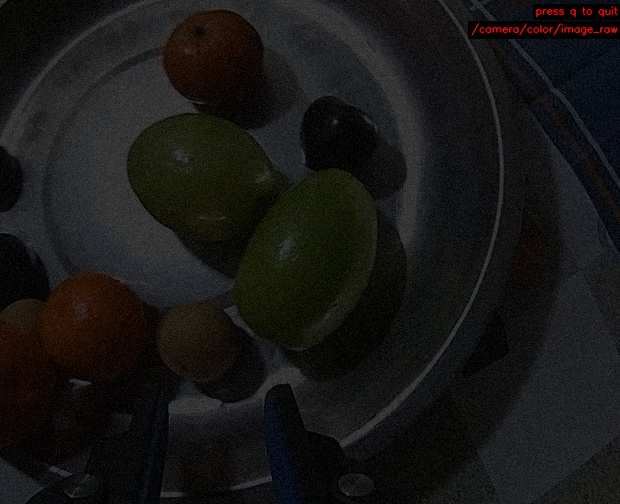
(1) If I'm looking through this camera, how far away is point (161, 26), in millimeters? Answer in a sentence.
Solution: Its depth is about 179mm.
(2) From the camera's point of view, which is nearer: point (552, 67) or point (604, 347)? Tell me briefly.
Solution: Going with point (604, 347).
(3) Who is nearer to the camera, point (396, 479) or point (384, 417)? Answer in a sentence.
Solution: Point (384, 417) is closer.
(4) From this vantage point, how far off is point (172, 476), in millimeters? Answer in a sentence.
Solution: It's 121mm away.
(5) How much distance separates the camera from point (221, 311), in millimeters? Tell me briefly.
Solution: Close to 141mm.
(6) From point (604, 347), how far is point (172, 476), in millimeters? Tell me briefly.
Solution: Somewhere around 156mm.
